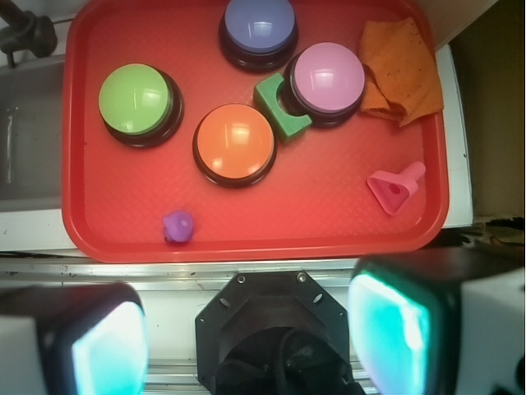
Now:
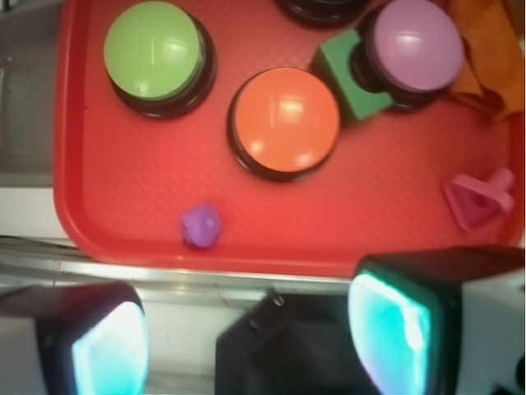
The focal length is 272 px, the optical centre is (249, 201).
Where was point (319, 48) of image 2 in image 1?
[255, 88]
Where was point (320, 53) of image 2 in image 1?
[256, 91]
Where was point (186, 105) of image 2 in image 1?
[162, 136]
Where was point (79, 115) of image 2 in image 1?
[80, 150]
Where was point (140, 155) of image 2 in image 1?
[129, 176]
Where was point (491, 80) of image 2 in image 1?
[394, 95]
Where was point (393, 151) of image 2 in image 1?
[323, 158]
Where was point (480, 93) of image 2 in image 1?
[387, 106]
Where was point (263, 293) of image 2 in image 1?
[230, 276]
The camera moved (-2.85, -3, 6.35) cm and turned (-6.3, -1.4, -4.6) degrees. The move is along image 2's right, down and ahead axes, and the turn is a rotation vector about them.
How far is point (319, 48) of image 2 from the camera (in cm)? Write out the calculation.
In image 1: (255, 88)
Lens distortion: small
Without the rotation = (255, 88) rotated by (6.3, 1.4, 4.6) degrees = (273, 52)
Shift in x = 273 - 319 = -46 px
Pixels from centre = 273 - 249 = 24 px
Depth = (focal length × move right - pixels from centre × move ahead) / shift = (272 × (-2.85) - 24 × 6.35) / (-46) = (-775.2 - 152.4) / (-46) = -927.6 / (-46) = 20.2 cm
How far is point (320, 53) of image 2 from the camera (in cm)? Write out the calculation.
In image 1: (256, 91)
Lens distortion: small
Without the rotation = (256, 91) rotated by (6.3, 1.4, 4.6) degrees = (274, 56)
Shift in x = 274 - 320 = -46 px
Pixels from centre = 274 - 249 = 25 px
Depth = (focal length × move right - pixels from centre × move ahead) / shift = (272 × (-2.85) - 25 × 6.35) / (-46) = (-775.2 - 158.75) / (-46) = -933.95 / (-46) = 20.3 cm
